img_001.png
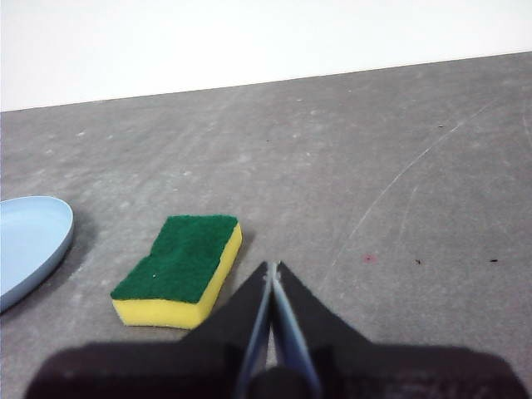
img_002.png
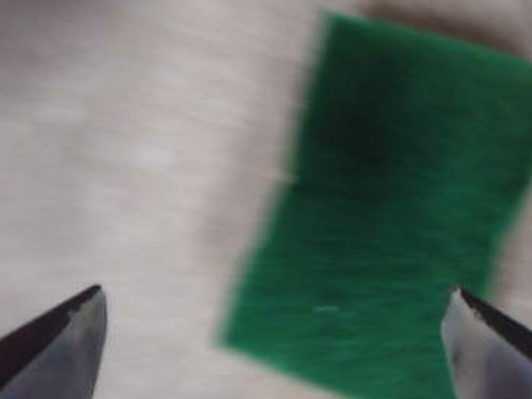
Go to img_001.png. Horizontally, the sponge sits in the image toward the left.
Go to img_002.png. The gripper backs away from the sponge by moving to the left.
